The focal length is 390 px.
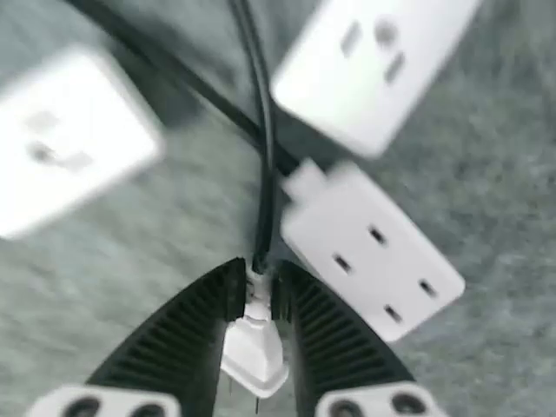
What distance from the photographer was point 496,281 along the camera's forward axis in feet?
0.433

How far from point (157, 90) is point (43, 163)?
0.036 metres

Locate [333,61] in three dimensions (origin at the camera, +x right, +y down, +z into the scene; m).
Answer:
(0.010, -0.033, 0.088)

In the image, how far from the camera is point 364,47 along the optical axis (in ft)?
0.285

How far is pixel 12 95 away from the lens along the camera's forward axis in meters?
0.087

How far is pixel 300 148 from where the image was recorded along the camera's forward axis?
116 millimetres

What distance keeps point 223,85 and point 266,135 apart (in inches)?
0.79

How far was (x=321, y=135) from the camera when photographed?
0.378 feet

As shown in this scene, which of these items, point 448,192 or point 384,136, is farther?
point 448,192

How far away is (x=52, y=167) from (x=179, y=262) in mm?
50

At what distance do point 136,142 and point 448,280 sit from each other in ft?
0.293

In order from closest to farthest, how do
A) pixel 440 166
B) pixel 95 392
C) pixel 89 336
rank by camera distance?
pixel 95 392
pixel 440 166
pixel 89 336

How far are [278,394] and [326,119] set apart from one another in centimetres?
10.9

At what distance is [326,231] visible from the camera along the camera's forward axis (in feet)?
0.351

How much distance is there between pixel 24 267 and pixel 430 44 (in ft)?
0.455

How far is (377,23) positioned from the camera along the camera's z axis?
0.086 meters

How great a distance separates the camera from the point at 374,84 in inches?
3.50

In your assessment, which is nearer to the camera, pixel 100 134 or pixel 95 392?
pixel 95 392

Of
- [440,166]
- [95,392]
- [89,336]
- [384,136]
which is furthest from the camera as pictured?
[89,336]

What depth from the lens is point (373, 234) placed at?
106mm

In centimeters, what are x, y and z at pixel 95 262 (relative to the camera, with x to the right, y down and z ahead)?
(-6.3, 1.8, 13.0)

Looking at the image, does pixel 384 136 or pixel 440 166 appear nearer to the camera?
pixel 384 136

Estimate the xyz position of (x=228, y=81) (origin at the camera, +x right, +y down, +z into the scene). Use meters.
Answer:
(-0.016, -0.036, 0.111)
